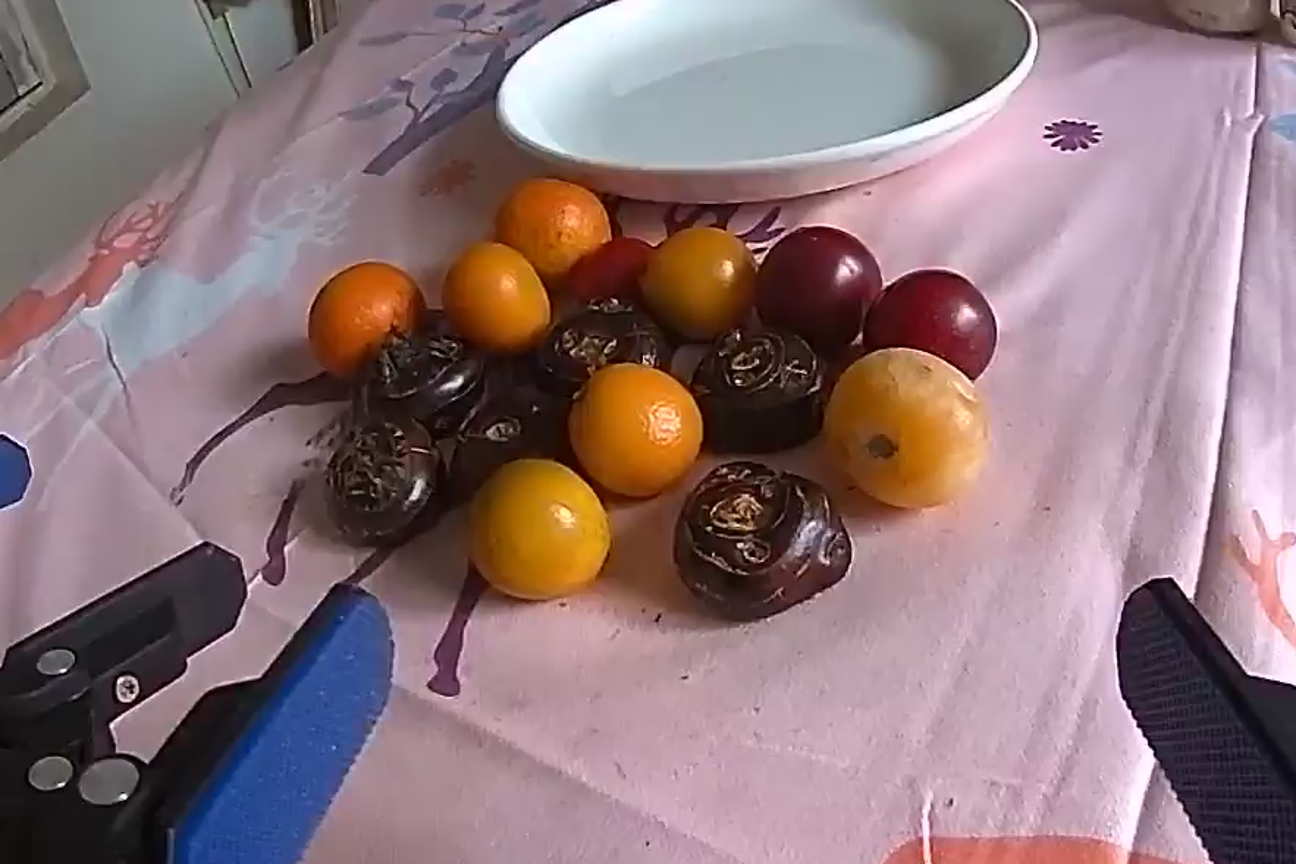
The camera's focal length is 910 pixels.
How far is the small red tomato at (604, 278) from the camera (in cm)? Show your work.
True span ≈ 3.1 cm
Endpoints: (577, 297), (651, 246)
Span in the image = √((651 - 577)² + (297 - 246)²) = 90 px
Depth = focal length · true span / span in the image = 910 · 3.1 / 90 = 31.3 cm
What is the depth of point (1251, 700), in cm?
8.1
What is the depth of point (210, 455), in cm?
29.9
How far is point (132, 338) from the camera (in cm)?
36.5
